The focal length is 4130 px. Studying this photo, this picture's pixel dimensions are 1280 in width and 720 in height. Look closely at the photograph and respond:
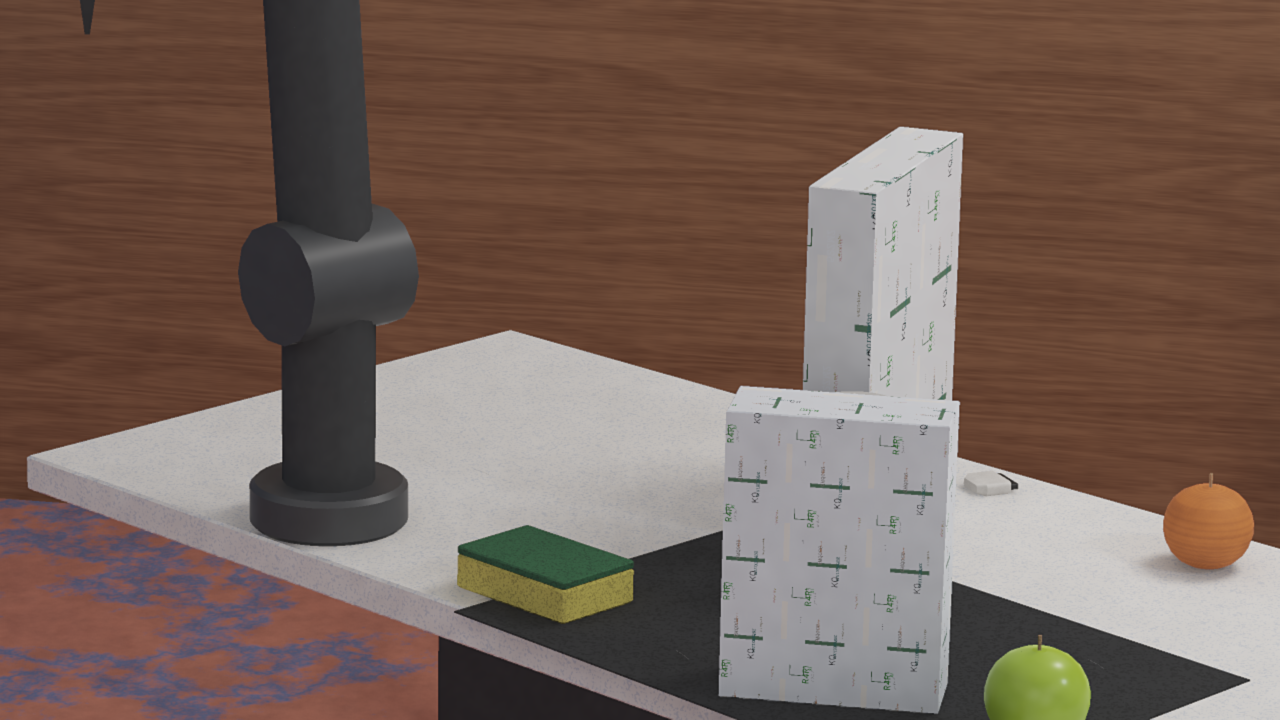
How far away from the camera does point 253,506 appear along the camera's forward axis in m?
3.108

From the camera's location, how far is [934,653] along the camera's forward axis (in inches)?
108.56

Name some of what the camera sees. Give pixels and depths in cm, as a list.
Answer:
- sponge (545, 574): 293.1 cm

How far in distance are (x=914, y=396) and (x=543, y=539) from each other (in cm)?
33.3

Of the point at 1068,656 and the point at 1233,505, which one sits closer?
the point at 1068,656

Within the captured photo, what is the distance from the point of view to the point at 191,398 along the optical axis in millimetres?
5842

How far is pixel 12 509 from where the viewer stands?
19.319ft

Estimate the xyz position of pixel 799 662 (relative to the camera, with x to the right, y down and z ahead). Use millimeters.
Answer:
(107, 203, 2776)

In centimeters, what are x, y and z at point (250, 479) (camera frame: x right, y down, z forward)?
(-30.5, 9.4, 323.6)

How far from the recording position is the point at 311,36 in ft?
9.877

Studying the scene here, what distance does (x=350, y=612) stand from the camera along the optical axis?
216.52 inches

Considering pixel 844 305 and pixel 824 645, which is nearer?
pixel 824 645

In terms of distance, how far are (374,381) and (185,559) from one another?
8.652 feet

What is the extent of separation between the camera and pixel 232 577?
562.6 centimetres

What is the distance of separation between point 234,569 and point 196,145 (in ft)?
1.948

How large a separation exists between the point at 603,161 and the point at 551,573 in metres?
2.741

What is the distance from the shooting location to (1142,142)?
18.057 ft

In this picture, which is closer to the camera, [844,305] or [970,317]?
[844,305]
